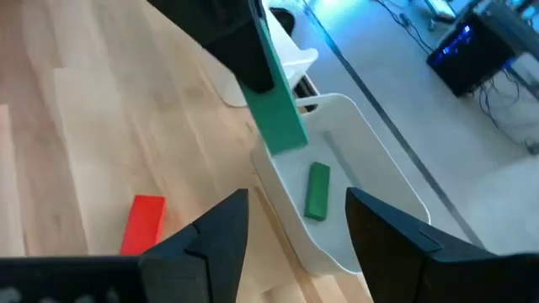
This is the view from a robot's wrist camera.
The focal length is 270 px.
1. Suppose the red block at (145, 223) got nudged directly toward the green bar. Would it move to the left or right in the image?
right
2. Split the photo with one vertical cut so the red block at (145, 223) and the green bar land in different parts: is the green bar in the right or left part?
right
